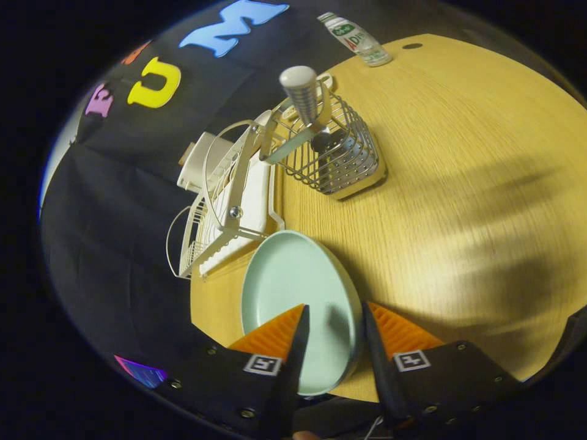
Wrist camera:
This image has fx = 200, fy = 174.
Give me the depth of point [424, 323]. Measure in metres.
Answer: 0.107 metres
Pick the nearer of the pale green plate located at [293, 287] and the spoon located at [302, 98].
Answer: the spoon
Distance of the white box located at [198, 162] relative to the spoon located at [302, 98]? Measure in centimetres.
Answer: 56.8 centimetres
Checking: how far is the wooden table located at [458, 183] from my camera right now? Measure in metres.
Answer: 0.118 metres
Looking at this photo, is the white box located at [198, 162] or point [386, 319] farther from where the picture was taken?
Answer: the white box located at [198, 162]
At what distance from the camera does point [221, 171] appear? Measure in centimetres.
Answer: 56.9 centimetres
